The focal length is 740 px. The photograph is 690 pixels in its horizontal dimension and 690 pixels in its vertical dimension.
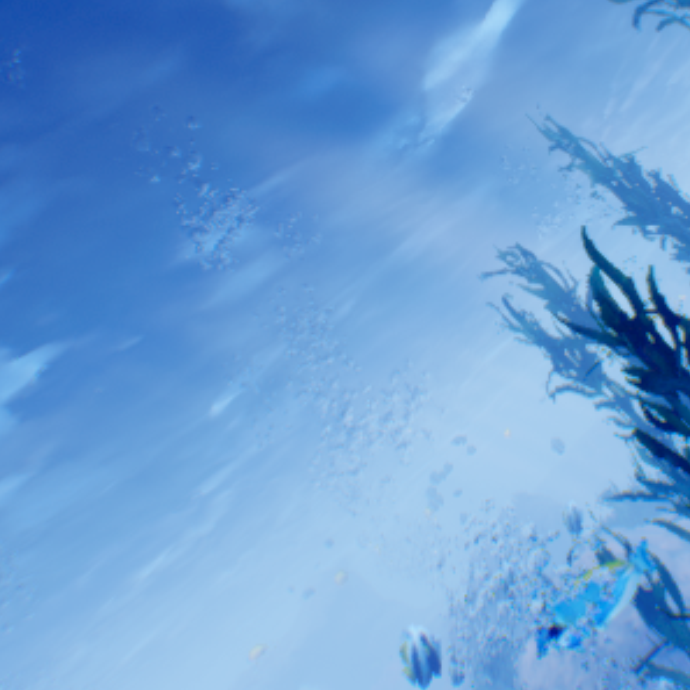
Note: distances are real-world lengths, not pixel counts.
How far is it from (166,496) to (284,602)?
48.5 m

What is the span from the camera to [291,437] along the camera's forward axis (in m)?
30.0

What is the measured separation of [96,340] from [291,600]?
62.3 m

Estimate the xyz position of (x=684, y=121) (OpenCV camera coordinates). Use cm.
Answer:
(1555, -1012, 3093)

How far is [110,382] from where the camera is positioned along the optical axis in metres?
17.1

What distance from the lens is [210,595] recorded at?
44613mm

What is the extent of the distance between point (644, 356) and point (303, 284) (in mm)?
15340

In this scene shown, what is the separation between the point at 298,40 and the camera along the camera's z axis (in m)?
11.3

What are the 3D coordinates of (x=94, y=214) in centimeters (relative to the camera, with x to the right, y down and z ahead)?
(-374, -210, 1210)

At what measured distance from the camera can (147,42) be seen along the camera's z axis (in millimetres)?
9695

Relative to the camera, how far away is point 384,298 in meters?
23.9

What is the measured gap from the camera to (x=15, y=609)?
995 inches

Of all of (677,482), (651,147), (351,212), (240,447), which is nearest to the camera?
(677,482)

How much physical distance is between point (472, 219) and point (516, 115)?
16.4 feet

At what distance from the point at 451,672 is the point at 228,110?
946cm

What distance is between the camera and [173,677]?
195ft

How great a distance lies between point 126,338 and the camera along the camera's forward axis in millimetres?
15946

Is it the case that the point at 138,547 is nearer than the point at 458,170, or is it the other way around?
the point at 458,170

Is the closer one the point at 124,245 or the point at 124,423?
the point at 124,245

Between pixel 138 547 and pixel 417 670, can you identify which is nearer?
pixel 417 670

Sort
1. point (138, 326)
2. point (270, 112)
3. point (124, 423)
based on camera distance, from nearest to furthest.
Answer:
point (270, 112) → point (138, 326) → point (124, 423)

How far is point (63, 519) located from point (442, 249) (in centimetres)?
1244

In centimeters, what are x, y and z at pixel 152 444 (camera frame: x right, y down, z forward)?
(-476, 229, 2153)
